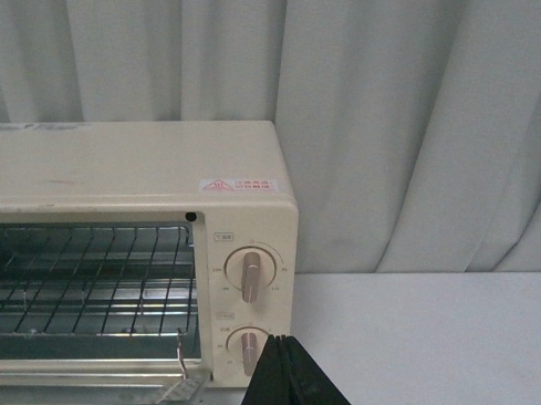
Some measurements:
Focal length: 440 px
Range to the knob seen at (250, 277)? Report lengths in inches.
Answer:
12.1
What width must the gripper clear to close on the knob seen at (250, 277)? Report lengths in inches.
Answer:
1.4
